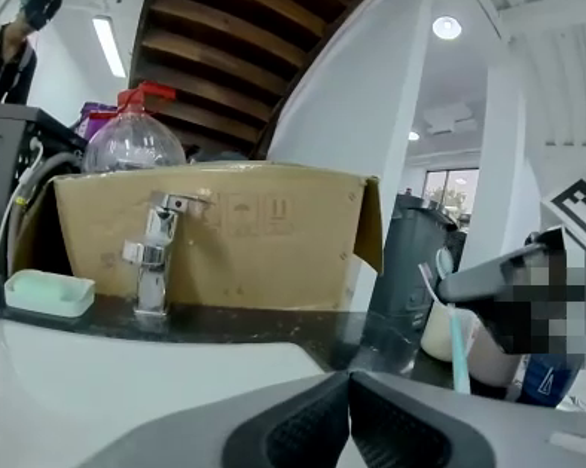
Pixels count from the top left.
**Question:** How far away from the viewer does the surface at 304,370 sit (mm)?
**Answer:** It's about 246 millimeters away.

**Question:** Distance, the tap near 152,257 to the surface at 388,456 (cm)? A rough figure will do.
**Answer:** My estimate is 33 centimeters.

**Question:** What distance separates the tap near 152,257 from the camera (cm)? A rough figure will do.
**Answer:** Roughly 30 centimeters from the viewpoint.

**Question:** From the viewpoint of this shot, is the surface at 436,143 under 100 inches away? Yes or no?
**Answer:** No.

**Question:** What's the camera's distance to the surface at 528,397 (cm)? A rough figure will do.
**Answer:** It's 14 centimeters away.

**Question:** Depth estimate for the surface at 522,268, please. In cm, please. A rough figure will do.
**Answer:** It's roughly 13 centimeters from the lens.

